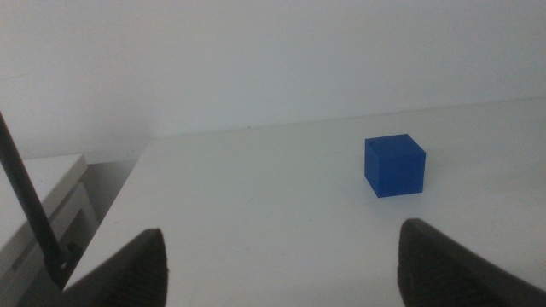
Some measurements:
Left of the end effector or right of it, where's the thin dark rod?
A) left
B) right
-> A)
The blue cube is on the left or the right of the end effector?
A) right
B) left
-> A)
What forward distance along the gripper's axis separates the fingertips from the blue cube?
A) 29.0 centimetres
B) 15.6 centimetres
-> A)
